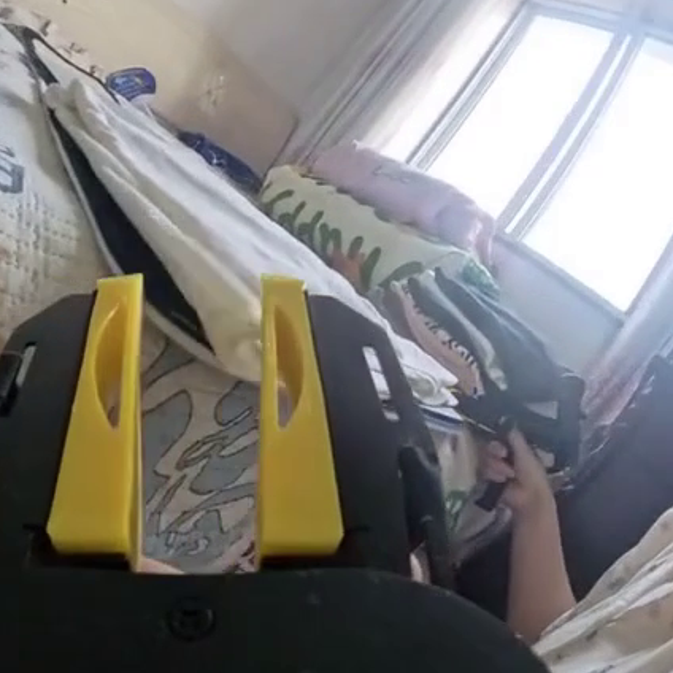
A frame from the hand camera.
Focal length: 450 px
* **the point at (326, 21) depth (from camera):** 3.3 metres
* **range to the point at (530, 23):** 3.3 metres
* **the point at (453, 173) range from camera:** 3.4 metres
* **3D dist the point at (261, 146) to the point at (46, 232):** 3.8 metres
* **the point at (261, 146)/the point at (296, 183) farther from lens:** The point at (261, 146)
